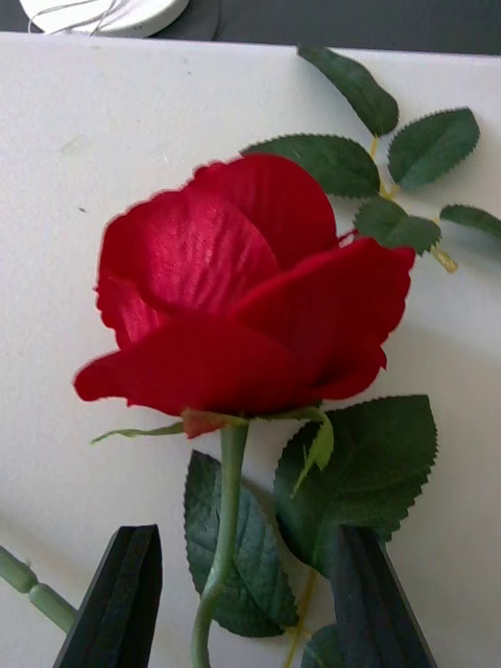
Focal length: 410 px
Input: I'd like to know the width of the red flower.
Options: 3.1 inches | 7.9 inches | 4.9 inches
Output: 3.1 inches
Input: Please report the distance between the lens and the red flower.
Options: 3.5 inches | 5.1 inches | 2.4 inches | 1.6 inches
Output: 3.5 inches
